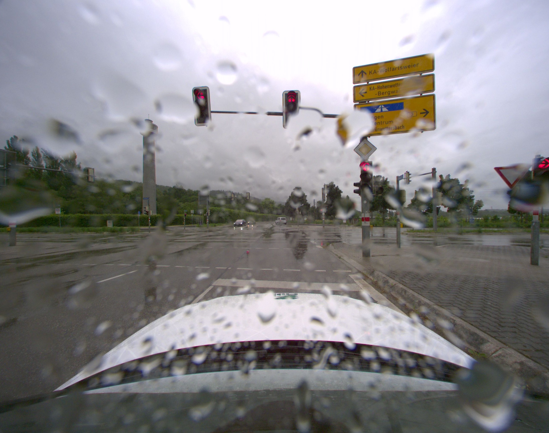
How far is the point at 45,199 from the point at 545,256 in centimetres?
11763

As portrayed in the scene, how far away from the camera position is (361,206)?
757 centimetres

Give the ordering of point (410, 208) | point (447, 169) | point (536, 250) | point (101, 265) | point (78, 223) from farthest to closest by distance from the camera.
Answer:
point (410, 208) > point (78, 223) > point (536, 250) > point (447, 169) > point (101, 265)

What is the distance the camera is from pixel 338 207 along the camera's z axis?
1790 inches

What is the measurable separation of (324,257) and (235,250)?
4199mm

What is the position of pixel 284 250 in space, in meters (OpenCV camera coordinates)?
(0.29, 1.58, 9.35)

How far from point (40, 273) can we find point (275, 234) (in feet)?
46.5

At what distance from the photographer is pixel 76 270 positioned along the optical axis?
6.28m

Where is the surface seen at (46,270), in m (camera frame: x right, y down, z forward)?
(-7.21, 1.70, 6.39)

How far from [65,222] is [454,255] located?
57493mm

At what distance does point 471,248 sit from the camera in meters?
9.17

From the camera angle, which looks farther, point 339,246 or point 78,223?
point 78,223

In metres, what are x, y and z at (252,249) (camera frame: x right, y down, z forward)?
(-1.26, 1.63, 9.92)

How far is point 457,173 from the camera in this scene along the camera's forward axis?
7372mm

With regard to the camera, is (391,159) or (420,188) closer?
(391,159)

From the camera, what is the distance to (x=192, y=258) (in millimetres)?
7844

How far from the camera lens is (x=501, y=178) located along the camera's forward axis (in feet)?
22.2

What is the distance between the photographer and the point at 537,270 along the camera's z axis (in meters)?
5.64

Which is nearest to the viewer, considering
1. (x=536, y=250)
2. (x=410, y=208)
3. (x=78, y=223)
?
(x=536, y=250)

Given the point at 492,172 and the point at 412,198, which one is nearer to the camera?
the point at 492,172

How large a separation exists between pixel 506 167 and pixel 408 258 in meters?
4.25

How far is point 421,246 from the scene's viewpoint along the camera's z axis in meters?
9.97

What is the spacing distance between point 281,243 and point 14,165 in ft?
58.8
